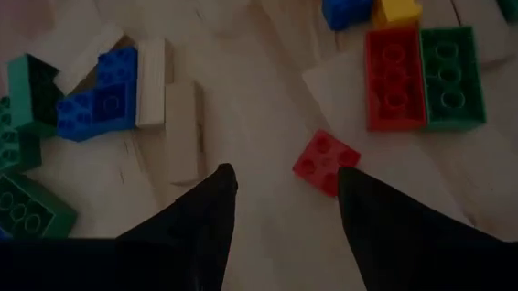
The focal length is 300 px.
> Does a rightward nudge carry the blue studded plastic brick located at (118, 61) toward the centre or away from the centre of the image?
toward the centre
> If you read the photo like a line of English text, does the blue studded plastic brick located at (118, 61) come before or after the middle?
before
